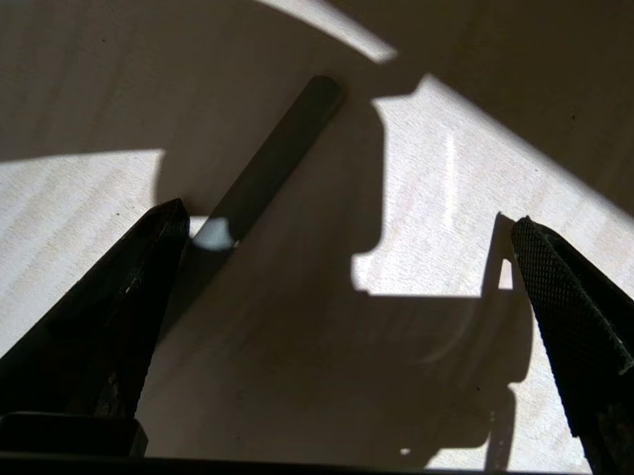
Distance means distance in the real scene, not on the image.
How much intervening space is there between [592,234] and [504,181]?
0.103 ft

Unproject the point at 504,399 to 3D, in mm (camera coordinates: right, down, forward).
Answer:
(57, 50, 130)

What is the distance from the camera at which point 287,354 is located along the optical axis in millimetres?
125

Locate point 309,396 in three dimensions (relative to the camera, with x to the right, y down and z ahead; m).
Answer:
(-0.002, 0.047, 0.126)

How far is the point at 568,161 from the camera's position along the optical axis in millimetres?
123

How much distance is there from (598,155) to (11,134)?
0.165 metres

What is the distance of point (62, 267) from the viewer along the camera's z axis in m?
0.118

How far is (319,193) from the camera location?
0.121m

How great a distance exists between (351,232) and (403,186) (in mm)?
20

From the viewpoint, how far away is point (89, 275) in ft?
0.273

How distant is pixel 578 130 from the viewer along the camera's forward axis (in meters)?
0.122

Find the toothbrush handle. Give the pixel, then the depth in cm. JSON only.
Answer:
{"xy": [280, 158], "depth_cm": 11.8}

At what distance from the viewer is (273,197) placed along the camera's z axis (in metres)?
0.120

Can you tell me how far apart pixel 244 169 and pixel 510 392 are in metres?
0.104

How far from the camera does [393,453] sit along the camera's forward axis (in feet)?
0.424
